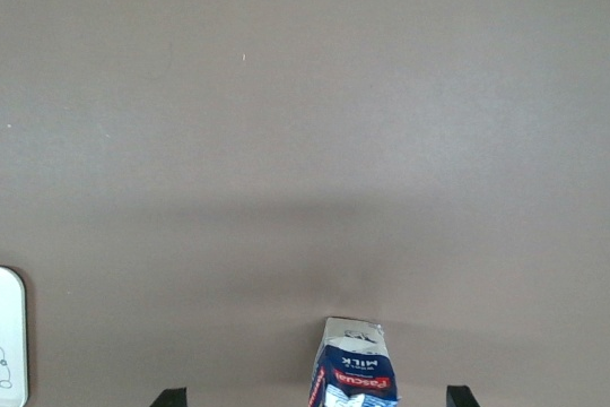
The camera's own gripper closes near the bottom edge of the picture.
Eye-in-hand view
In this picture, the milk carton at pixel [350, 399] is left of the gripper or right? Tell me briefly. Right, judging by the image.
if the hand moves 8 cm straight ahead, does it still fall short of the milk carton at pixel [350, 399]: Yes.
